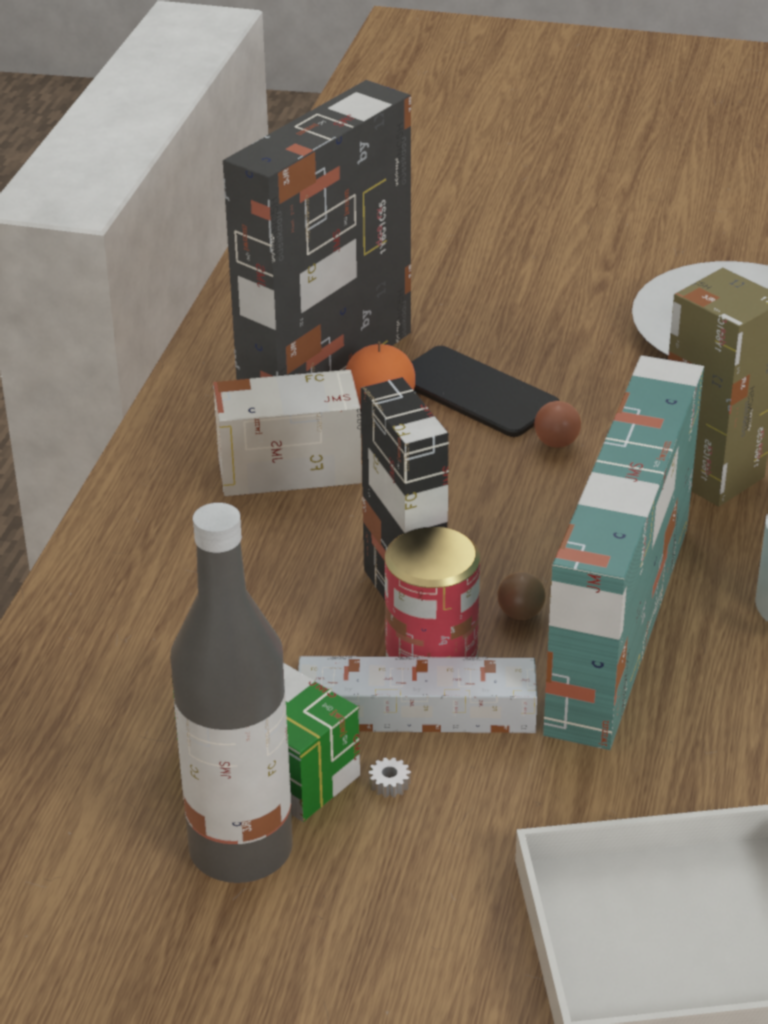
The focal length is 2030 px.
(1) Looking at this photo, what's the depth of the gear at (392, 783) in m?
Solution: 1.52
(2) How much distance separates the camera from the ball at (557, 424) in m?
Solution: 1.84
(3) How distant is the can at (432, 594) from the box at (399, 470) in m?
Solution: 0.10
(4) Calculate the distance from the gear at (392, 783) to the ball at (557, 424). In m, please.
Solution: 0.46
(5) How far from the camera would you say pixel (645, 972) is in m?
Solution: 1.38
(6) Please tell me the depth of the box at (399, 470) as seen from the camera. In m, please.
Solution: 1.58
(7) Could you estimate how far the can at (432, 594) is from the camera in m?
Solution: 1.55
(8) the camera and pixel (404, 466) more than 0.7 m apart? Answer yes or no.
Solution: yes
